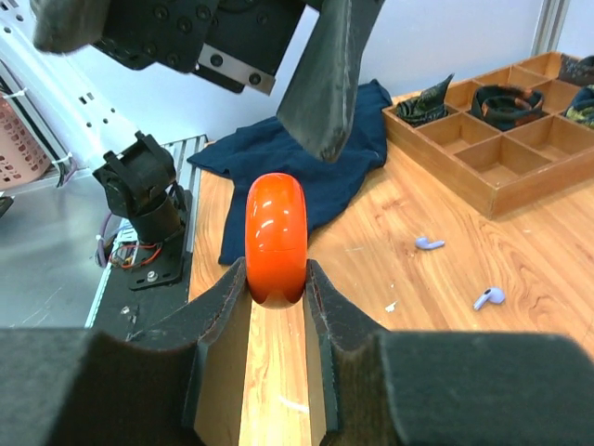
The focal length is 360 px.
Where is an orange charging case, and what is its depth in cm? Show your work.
Position in the image: (275, 209)
Edges: (276, 174), (276, 308)
Apparent span = 308 - 174 = 134 px
Real span ≈ 4.5 cm
Distance = focal length * real span / apparent span = 360 * 4.5 / 134 = 12.1 cm
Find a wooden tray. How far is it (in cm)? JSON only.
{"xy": [502, 171], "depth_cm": 49.6}
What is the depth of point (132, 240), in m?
0.54
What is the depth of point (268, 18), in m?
0.17
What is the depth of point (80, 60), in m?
0.65
